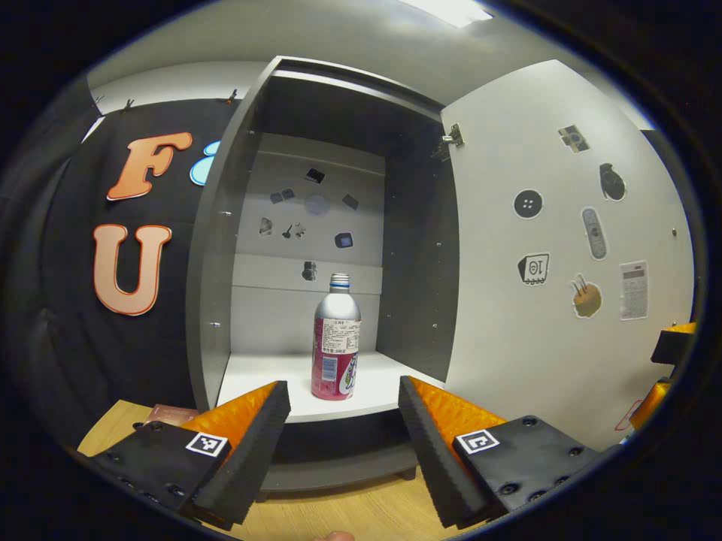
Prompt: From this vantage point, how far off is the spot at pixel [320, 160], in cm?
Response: 57.4 cm from the camera.

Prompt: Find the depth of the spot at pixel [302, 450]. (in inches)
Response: The camera is 13.3 in from the spot at pixel [302, 450].

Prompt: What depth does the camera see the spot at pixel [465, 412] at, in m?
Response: Looks like 0.095 m.

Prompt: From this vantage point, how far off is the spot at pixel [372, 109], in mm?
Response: I'd say 387 mm.

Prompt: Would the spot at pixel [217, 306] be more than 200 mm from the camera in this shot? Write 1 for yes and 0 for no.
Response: 1

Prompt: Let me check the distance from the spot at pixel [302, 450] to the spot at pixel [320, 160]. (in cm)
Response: Somewhere around 77.6 cm.

